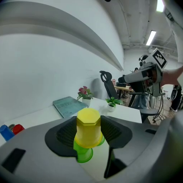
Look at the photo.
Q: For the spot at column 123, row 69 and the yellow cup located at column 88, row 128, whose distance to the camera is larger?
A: the spot at column 123, row 69
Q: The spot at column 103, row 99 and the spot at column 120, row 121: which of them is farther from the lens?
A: the spot at column 103, row 99
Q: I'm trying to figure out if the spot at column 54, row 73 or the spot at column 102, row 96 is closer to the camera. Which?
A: the spot at column 54, row 73
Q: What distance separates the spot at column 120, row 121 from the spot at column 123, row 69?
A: 409.3 centimeters
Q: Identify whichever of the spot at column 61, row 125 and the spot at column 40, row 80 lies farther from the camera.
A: the spot at column 40, row 80
